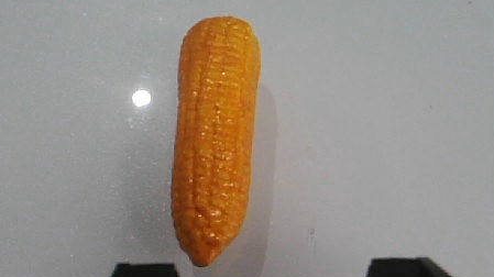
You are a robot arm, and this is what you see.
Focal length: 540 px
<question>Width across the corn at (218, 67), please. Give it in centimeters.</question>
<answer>3.8</answer>
